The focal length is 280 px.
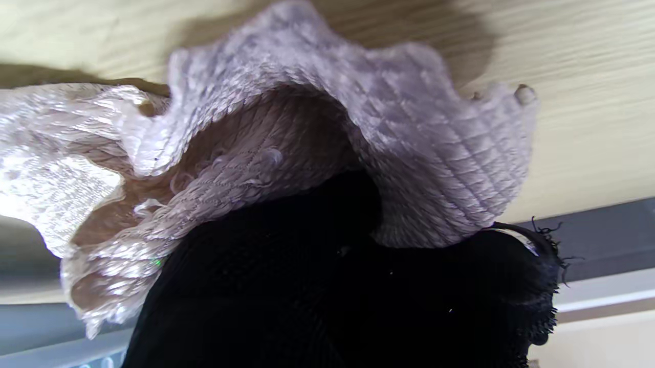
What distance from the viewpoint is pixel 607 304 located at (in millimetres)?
353

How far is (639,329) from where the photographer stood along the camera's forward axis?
0.337 metres

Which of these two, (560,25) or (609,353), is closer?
(560,25)

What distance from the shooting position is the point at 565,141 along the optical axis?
0.444ft

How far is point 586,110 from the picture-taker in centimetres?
10.7

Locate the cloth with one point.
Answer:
(409, 154)

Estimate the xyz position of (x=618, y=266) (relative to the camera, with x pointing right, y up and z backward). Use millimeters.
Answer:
(396, -102, -362)

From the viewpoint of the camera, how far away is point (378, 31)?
0.062 meters

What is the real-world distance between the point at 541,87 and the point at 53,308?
9.97 inches

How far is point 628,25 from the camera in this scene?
2.67 inches

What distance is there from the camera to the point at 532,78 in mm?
83

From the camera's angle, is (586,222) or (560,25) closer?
(560,25)

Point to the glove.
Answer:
(332, 297)

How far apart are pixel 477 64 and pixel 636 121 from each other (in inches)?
4.48

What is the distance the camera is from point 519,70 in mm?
79

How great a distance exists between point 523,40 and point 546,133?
7.5 cm

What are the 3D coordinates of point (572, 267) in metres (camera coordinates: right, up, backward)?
(0.342, -0.105, -0.371)
